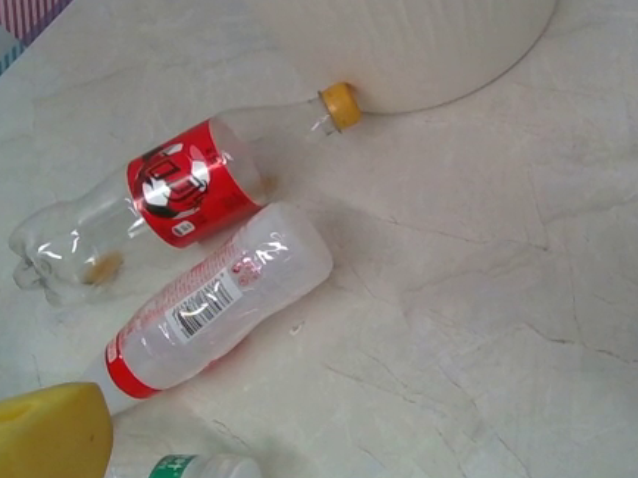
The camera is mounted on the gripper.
Question: Suppose a detector swapped the horizontal pixel positions of the red cap at (130, 374) and the yellow cap at (343, 106), with x growing rightward. Would the x-value it gives the red cap at (130, 374) be too small or too large?
Answer: too large

Question: In the camera image, which way does the gripper travel when it goes straight from the yellow cap at (343, 106) over to the red cap at (130, 374): right or left?
Answer: left

